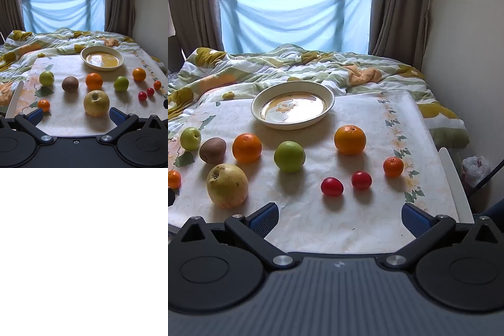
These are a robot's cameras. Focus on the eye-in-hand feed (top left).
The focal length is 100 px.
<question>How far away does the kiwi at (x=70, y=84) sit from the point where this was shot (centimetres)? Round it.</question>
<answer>31</answer>
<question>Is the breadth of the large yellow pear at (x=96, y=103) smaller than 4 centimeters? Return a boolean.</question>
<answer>False</answer>
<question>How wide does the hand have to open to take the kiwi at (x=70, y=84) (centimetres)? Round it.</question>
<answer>5</answer>
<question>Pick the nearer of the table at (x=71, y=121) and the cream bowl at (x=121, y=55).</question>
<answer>table</answer>
